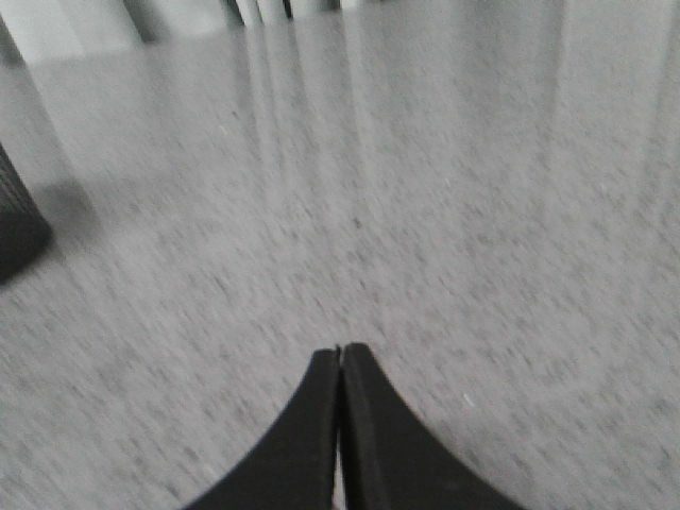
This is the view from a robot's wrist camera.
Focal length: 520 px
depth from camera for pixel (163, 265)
approx. 24.0 centimetres
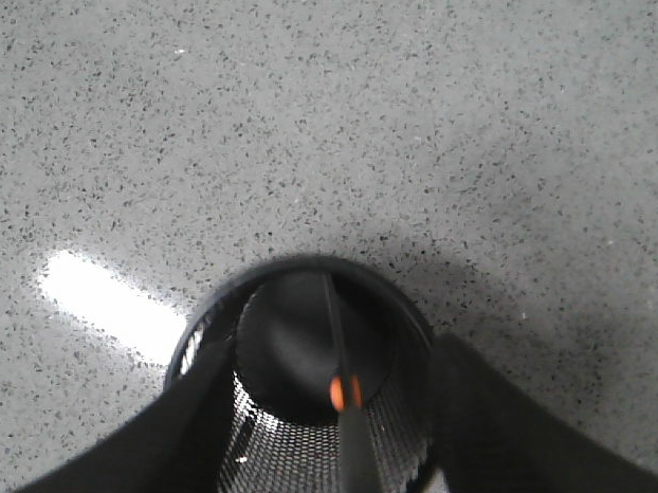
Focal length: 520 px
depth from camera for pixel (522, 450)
approx. 7.1 centimetres
